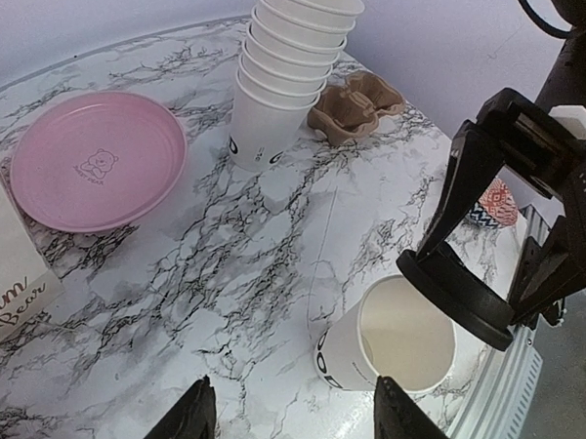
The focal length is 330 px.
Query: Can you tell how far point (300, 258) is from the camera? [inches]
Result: 13.4
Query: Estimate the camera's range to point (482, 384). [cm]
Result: 32.8
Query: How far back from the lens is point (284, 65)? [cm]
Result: 24.9
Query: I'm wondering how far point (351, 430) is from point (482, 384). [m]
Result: 0.196
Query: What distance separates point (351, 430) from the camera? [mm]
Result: 259
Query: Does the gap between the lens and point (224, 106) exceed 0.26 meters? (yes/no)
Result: yes
